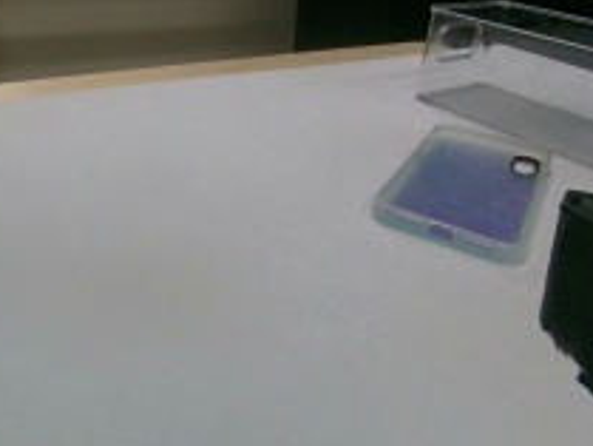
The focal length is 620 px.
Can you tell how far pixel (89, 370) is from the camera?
It's 210mm away.
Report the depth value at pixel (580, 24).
The depth is 491mm.
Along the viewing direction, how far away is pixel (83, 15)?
The depth is 1496mm.
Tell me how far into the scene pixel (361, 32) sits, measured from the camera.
It's roughly 1551mm from the lens.
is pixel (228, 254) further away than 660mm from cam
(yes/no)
no
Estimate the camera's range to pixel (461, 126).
It's roughly 469mm from the lens.
